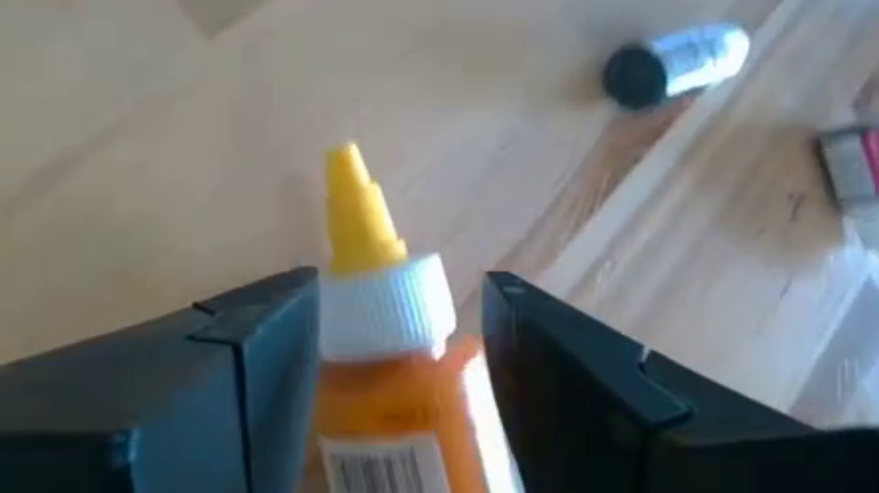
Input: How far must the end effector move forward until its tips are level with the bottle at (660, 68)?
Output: 7.1 centimetres
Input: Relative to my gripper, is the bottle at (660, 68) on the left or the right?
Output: Right
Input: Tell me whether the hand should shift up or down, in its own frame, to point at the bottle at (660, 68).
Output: Up
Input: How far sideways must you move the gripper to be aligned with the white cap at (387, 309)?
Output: Left: 0.3 centimetres
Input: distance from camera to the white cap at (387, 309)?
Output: 11.5 centimetres
